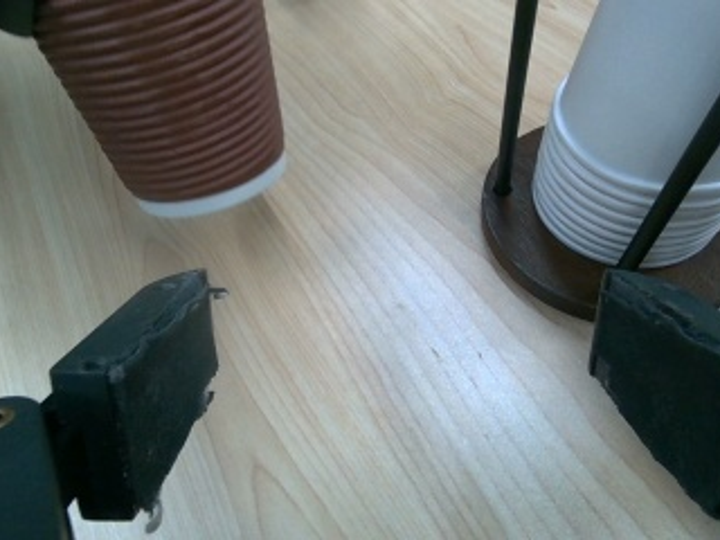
From the lens, the spot at pixel 136,511 is about 0.067 m away.
From the lens, the brown cup at 169,102 is about 0.152 m away.
From the lens, the spot at pixel 410,95 is about 0.280 m away.
